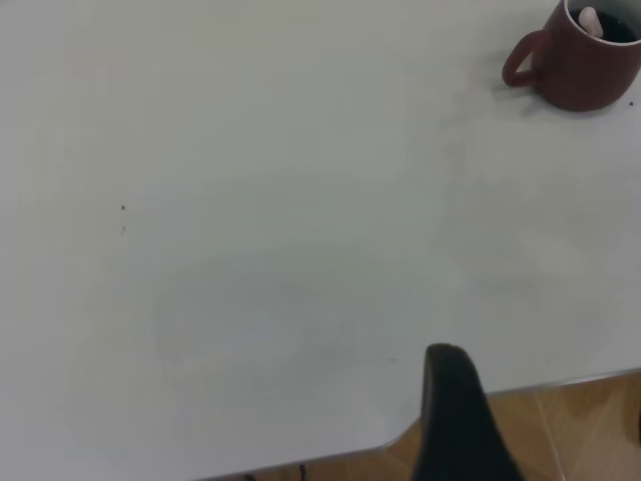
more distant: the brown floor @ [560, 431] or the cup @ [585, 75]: the brown floor
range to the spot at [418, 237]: 51.5 cm
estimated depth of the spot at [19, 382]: 46.6 cm
